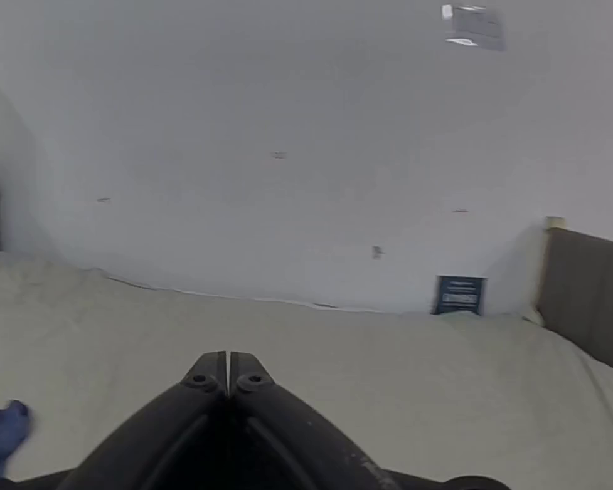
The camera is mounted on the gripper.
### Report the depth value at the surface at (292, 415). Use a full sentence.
The surface at (292, 415) sits 0.079 meters from the camera.

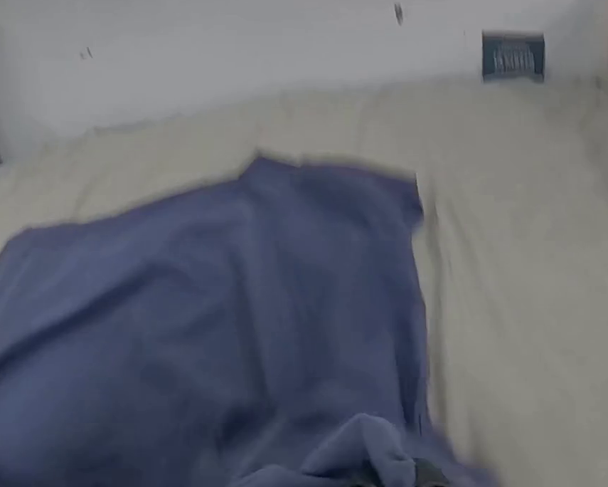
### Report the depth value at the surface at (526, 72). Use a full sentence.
The surface at (526, 72) sits 0.953 meters from the camera.

